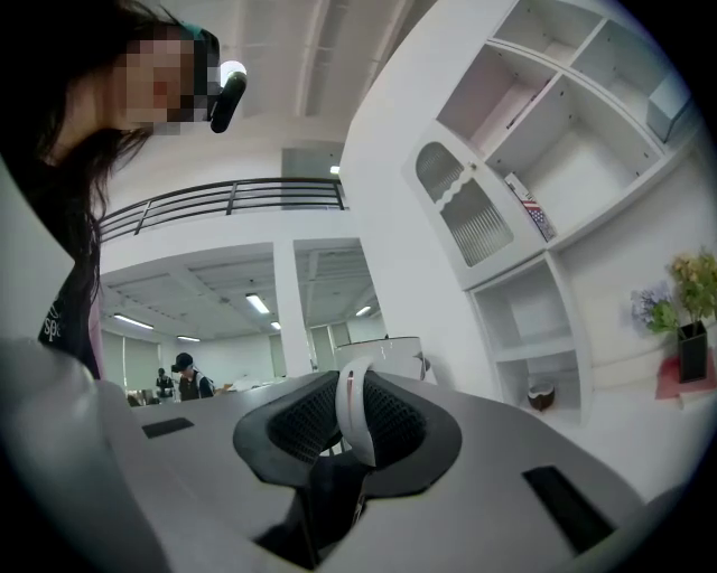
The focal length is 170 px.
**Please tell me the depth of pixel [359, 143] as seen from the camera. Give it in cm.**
172.2 cm

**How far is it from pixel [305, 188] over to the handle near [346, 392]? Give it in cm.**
295.5 cm

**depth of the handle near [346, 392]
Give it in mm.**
98 mm

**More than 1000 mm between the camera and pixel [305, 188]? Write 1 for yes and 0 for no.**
1

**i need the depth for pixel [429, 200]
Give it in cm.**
63.8 cm

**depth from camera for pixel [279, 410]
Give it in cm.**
6.1 cm

